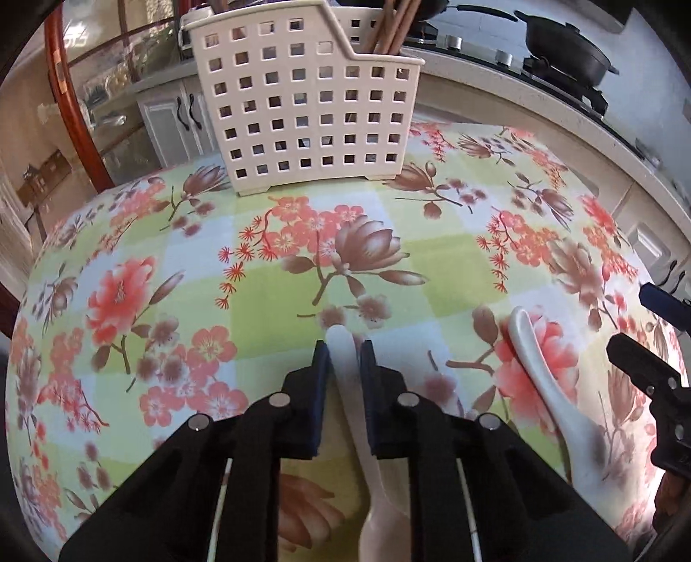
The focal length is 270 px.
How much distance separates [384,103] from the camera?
15.0 cm

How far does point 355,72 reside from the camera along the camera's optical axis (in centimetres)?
12.9

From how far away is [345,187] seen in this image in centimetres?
20.3

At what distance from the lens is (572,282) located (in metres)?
0.157

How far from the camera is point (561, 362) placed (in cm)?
12.3

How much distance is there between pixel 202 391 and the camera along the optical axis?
0.383 ft

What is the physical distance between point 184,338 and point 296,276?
0.253 ft

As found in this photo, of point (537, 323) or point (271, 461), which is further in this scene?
point (537, 323)

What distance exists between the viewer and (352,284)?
0.505 ft

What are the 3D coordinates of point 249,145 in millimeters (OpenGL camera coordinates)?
(-67, 98, -162)

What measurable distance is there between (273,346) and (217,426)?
6.8cm

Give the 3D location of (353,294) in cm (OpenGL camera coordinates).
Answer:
(0.5, -0.5, -15.0)

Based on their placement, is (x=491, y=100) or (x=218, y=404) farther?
(x=491, y=100)

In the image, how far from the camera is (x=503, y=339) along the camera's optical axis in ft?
0.441

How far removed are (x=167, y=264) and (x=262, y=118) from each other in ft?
0.399

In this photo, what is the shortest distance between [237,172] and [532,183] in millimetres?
302

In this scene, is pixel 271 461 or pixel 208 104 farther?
pixel 208 104

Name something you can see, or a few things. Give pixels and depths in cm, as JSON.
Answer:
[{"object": "white spoon", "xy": [343, 346], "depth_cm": 12.9}, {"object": "flowered tablecloth", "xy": [276, 302], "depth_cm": 14.7}, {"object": "white perforated utensil basket", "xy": [302, 100], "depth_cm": 14.3}]
